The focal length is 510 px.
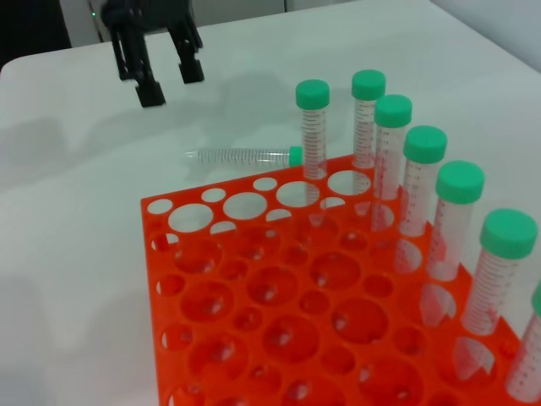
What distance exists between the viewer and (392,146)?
310 mm

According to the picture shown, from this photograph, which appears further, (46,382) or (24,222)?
(24,222)

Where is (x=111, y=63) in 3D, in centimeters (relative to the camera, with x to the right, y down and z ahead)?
(-21.1, -18.1, 66.2)

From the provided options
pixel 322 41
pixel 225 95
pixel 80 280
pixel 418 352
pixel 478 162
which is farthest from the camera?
pixel 322 41

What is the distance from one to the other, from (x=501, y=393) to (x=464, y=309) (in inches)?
1.72

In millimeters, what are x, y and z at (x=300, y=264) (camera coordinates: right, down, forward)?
(14, 35, 300)

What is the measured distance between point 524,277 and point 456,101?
242mm

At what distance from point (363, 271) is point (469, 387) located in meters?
0.078

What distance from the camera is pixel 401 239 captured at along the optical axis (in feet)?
1.007

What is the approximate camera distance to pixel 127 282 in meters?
0.377

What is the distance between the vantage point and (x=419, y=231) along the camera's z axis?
30.4 cm

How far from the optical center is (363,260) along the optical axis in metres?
0.295

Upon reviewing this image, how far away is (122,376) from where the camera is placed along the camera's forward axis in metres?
0.319

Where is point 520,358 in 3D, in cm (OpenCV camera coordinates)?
(10.3, 6.5, 21.9)

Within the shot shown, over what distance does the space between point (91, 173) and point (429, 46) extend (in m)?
0.435

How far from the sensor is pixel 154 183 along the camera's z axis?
46.7 centimetres

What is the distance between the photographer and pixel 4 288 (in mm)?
379

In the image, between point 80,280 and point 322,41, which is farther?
point 322,41

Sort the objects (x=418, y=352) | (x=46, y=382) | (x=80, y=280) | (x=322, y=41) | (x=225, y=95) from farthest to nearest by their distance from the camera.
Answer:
(x=322, y=41) → (x=225, y=95) → (x=80, y=280) → (x=46, y=382) → (x=418, y=352)

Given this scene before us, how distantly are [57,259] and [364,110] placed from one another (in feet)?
0.846

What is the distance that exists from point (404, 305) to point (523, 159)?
0.828ft

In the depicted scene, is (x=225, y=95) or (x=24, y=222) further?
(x=225, y=95)

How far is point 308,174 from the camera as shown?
1.169 ft
